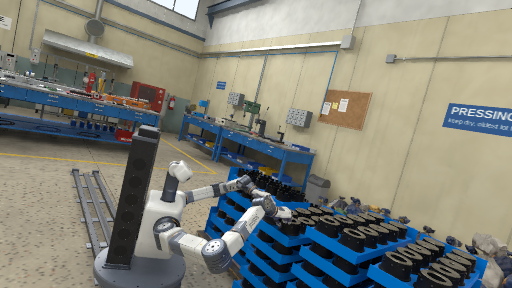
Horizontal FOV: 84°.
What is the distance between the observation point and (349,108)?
4.560 meters

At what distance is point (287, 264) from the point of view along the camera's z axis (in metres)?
1.434

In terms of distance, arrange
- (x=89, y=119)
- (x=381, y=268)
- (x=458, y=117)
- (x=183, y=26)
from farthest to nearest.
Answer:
(x=183, y=26) > (x=89, y=119) > (x=458, y=117) > (x=381, y=268)

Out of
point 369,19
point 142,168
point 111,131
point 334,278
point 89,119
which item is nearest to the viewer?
point 334,278

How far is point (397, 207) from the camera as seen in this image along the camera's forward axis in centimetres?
377.6

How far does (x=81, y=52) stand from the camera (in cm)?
689.1

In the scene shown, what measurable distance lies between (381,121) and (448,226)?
1580mm

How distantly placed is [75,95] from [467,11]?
5.422 metres

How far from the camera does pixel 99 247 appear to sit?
1913 millimetres

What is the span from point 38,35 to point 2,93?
4.099 metres

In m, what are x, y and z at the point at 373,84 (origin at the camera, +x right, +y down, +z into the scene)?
(1.780, -0.901, 4.308)

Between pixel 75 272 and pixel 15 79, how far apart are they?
12.402ft

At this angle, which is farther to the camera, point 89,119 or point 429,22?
point 89,119

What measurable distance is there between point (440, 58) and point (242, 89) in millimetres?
4412

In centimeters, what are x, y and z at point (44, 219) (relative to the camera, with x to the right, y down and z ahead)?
(-160.9, 57.4, 216.3)

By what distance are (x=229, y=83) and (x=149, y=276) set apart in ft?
21.792

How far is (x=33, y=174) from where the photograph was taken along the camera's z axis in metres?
2.979

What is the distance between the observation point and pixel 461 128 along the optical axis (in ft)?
10.945

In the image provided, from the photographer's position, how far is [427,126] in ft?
11.912

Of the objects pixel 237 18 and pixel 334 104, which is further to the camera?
pixel 237 18

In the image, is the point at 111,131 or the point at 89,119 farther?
the point at 89,119

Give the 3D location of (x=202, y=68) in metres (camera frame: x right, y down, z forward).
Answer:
(-1.707, -2.410, 9.075)

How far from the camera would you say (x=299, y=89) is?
5.528 metres
